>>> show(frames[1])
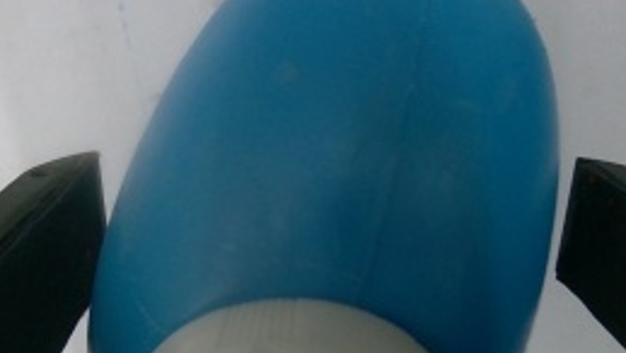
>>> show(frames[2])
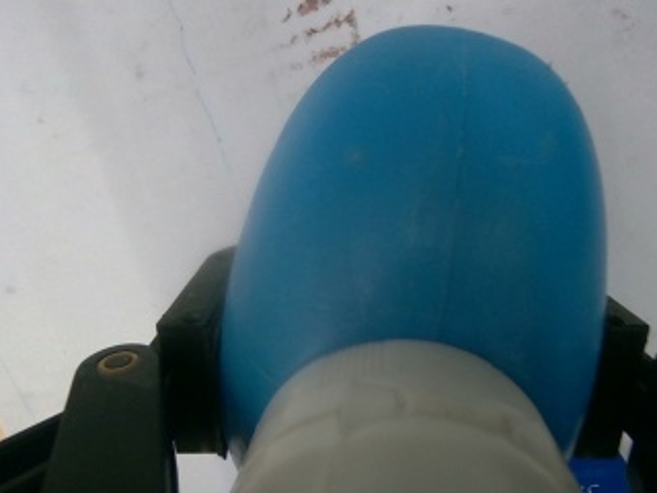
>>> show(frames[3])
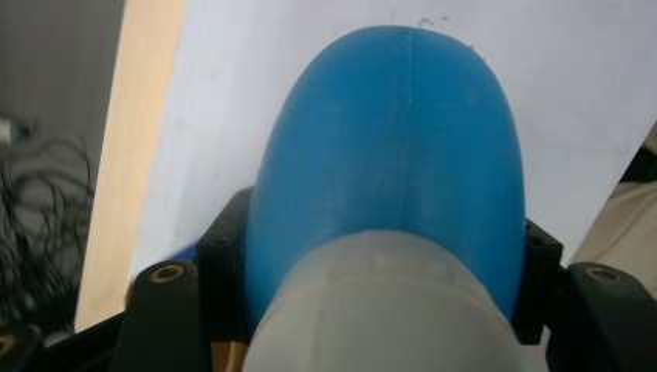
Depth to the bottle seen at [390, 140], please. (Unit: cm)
7.3

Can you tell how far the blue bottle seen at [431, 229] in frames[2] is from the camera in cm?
6.7

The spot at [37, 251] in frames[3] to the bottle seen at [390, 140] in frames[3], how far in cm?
186.8

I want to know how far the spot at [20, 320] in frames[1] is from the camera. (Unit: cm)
6.8

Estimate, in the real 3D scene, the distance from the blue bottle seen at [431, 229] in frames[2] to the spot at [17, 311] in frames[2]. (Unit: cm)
27.4

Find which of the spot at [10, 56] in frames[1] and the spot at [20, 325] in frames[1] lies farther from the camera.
spot at [10, 56] in frames[1]

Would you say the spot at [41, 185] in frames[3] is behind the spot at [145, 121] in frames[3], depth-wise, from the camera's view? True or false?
True.

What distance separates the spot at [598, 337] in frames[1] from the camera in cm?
26.9

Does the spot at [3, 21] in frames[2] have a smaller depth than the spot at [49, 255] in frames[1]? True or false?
False.

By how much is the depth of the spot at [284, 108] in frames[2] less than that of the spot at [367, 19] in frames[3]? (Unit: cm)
13.3

